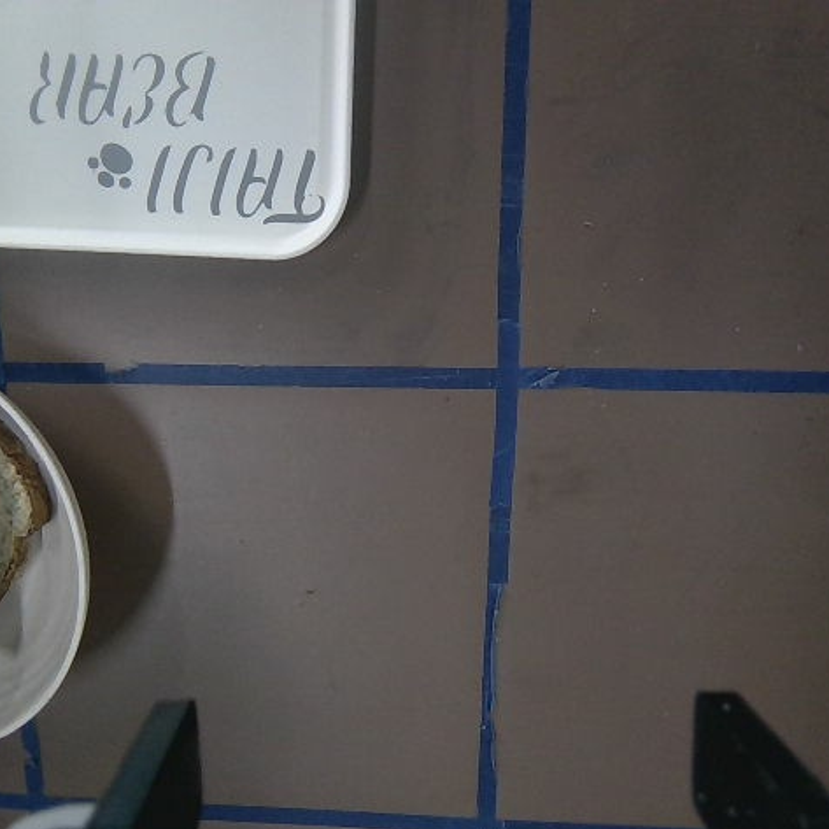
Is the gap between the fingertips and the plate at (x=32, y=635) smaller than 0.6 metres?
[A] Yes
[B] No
A
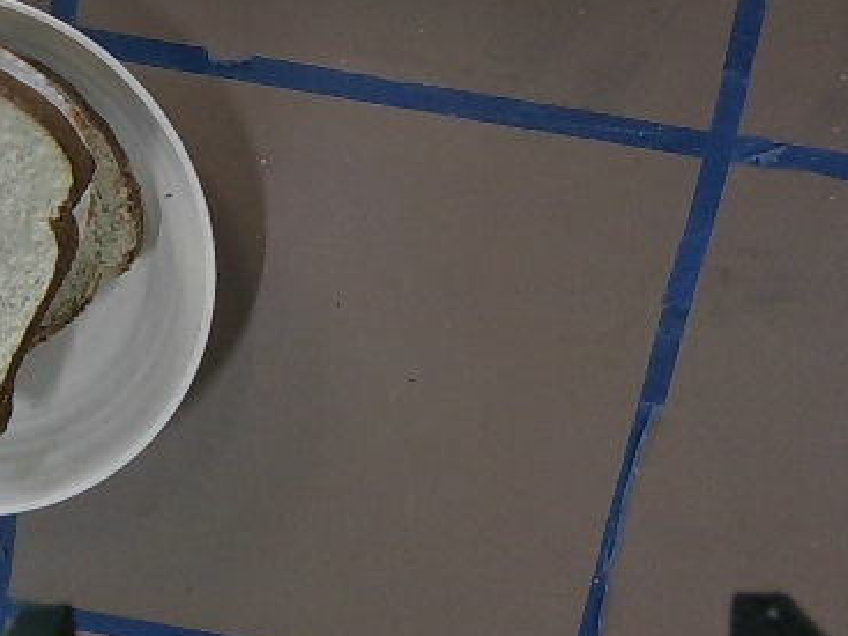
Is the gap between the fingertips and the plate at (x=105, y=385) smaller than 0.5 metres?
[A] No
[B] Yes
B
